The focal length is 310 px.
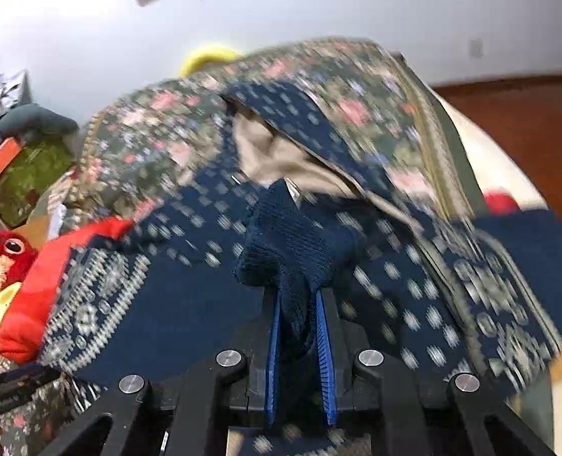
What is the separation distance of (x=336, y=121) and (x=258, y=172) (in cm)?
17.3

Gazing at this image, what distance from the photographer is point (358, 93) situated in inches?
18.17

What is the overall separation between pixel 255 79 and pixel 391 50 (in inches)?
38.54

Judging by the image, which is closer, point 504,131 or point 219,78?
point 219,78

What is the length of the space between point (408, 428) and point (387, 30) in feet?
4.871

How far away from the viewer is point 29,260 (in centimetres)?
56.6

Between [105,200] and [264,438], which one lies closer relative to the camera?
[264,438]

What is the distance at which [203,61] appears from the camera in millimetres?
1228

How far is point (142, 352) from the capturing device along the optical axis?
249 mm

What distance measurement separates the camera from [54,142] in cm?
140.3

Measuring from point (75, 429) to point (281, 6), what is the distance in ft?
4.632

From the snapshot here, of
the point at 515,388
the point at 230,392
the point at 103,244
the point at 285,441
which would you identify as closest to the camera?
the point at 230,392

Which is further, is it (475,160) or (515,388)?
(475,160)

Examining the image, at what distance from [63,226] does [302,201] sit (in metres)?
0.531

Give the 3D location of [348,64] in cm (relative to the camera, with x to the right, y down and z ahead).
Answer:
(12.4, -30.5, 51.7)

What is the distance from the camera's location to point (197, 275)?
0.915 ft

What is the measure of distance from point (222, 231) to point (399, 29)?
1.340 metres

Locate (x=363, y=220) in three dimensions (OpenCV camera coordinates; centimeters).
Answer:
(7.2, -0.7, 27.0)

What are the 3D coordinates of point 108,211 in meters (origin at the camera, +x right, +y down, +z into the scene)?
(-0.335, -0.030, 0.543)

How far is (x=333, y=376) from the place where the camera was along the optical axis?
7.0 cm

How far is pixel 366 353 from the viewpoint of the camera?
0.076 metres

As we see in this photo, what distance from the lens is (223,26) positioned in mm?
1138

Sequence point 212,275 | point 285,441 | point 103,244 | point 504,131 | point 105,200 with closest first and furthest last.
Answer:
point 285,441 → point 212,275 → point 103,244 → point 105,200 → point 504,131
